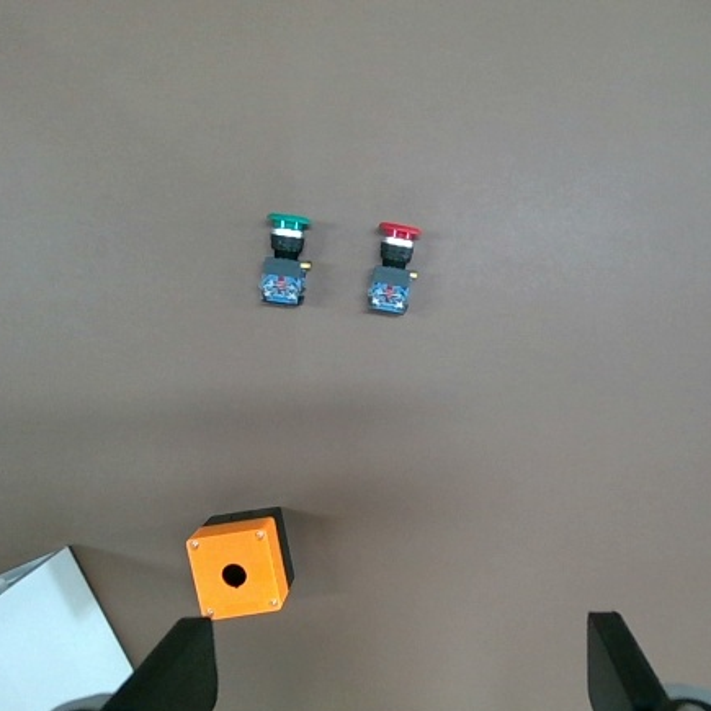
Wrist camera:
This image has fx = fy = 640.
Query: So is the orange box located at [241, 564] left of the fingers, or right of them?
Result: left
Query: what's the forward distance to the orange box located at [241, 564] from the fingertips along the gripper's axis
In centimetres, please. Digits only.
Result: 38.9
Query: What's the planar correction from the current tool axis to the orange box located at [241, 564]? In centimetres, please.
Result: left: 16.7; down: 13.8
